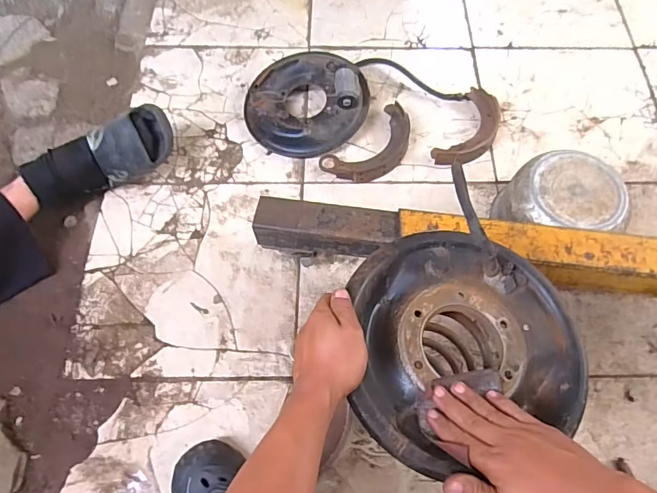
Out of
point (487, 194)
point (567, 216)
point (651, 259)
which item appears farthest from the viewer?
point (487, 194)

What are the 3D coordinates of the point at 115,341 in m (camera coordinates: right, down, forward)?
(-0.373, 0.171, 0.821)

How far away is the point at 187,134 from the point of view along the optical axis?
1036mm

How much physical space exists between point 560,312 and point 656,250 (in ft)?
0.995

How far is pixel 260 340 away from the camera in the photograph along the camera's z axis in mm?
814

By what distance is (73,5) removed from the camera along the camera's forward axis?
4.120 feet

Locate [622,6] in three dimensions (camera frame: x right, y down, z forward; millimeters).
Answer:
(760, -616, 1175)

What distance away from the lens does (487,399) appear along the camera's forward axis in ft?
1.448

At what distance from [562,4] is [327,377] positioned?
1238 mm

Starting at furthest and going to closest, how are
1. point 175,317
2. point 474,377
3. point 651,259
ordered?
point 175,317 → point 651,259 → point 474,377

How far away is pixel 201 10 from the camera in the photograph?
47.77 inches

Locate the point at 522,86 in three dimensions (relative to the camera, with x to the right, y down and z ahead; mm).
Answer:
(451, -367, 1056)

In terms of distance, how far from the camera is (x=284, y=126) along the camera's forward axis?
39.23 inches

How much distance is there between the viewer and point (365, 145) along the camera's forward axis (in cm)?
99.8

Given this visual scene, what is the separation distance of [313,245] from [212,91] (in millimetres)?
543

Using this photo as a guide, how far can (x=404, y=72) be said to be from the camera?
109.7 cm

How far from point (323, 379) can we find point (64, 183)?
2.280 feet

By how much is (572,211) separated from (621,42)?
2.133 ft

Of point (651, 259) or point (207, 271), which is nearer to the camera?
point (651, 259)

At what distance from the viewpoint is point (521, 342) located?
0.488 meters

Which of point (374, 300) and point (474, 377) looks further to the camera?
point (374, 300)

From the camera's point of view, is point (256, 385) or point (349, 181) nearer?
point (256, 385)

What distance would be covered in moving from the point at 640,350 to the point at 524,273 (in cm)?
42.8
